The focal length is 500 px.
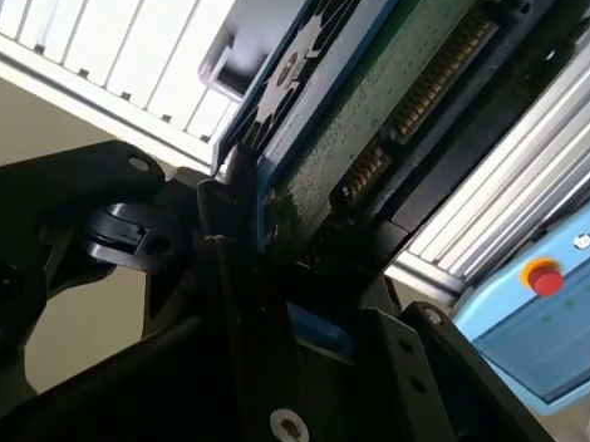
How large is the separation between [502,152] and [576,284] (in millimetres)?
162

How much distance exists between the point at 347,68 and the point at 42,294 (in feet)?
0.266

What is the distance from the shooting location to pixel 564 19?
0.285 feet

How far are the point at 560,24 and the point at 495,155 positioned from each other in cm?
42.2

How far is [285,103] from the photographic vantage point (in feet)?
0.474

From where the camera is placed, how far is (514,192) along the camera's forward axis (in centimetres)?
50.7

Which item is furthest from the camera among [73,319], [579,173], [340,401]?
[73,319]

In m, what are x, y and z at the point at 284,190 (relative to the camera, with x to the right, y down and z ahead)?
(-0.003, -0.008, 0.124)

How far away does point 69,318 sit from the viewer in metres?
1.433

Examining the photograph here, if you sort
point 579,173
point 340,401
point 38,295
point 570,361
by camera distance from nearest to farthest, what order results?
1. point 38,295
2. point 340,401
3. point 579,173
4. point 570,361

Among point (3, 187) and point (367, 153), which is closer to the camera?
point (3, 187)

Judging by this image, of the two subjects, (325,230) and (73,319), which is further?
(73,319)

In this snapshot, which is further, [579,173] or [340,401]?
[579,173]

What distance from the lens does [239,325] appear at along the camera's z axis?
0.265 feet

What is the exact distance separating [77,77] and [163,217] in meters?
0.385

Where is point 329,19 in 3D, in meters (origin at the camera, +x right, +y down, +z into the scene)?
(0.010, -0.057, 0.141)

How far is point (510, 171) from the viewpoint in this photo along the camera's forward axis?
493 mm

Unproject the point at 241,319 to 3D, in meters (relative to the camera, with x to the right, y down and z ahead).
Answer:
(-0.009, 0.016, 0.083)

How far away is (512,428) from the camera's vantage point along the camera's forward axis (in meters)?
0.095

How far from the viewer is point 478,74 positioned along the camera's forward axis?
0.305 ft

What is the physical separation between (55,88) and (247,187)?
0.384 meters

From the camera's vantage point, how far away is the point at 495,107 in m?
0.094

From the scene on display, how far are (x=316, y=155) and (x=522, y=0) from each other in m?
0.050
